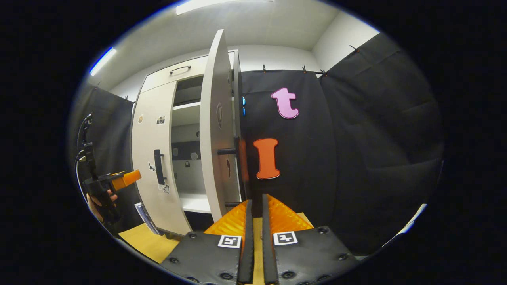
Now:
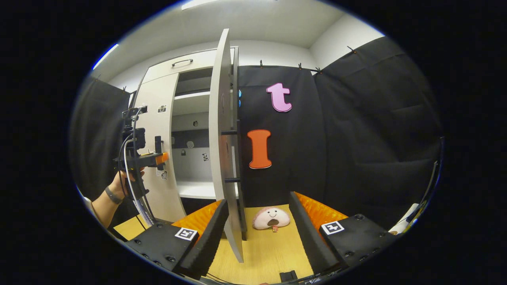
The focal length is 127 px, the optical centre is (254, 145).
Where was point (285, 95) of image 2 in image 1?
[291, 100]
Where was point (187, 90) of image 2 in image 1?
[188, 99]
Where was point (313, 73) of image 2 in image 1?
[318, 75]
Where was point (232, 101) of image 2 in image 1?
[234, 110]
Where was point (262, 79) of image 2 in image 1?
[266, 85]
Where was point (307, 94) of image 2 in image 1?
[313, 98]
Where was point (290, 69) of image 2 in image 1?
[295, 72]
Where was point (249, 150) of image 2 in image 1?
[256, 160]
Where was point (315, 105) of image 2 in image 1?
[322, 110]
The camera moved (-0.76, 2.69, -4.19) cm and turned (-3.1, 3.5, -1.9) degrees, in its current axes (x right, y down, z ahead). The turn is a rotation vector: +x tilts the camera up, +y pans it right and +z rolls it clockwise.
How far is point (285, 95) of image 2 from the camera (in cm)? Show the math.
Same point in image 1: (291, 100)
Lens distortion: too large to triangulate
Estimated depth ≈ 93.5 cm
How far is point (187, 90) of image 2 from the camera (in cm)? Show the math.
Same point in image 1: (188, 99)
Lens distortion: too large to triangulate
Estimated depth ≈ 68.7 cm
